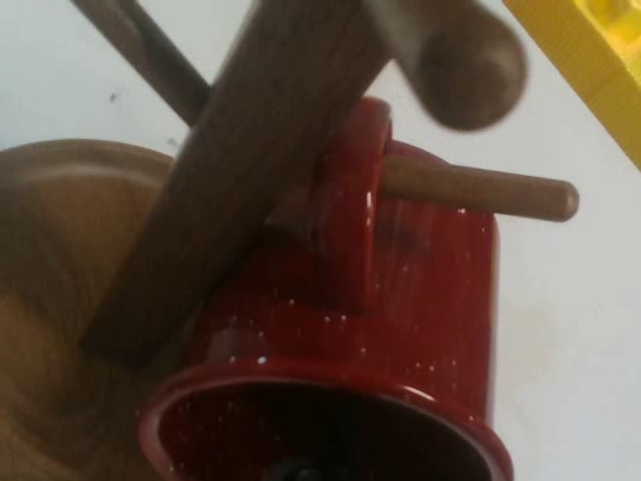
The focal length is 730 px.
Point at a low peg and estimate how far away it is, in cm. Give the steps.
Position in the image: (482, 194)
Opposite edges: (383, 173), (579, 205)
Apparent span = sqrt((579 - 383)**2 + (205 - 173)**2) = 199 px
Actual span ~ 4.2 cm
Depth = focal length * actual span / apparent span = 730 * 4.2 / 199 = 15.4 cm
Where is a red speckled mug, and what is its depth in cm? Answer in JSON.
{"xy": [398, 314], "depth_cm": 17.3}
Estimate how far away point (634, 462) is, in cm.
36.2
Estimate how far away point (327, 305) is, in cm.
16.8
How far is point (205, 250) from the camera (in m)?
0.178
